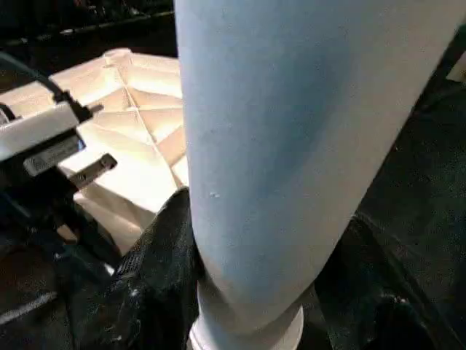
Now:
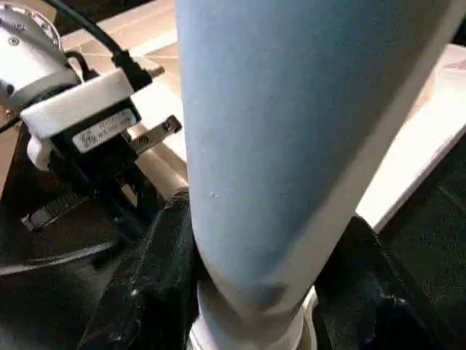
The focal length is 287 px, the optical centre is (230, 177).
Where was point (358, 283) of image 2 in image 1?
on the gripper
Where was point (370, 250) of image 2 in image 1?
on the gripper
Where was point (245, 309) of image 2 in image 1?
on the gripper
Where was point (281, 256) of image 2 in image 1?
on the gripper
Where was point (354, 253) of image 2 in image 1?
on the gripper
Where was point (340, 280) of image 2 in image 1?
on the gripper
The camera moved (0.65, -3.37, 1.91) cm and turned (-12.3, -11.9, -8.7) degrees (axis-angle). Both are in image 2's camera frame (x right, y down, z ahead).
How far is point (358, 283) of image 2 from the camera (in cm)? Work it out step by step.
Match in image 1: it moves with the camera, so can't triangulate
Estimated depth ≈ 6.7 cm
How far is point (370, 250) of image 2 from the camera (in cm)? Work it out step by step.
Match in image 1: it moves with the camera, so can't triangulate
Estimated depth ≈ 6.9 cm
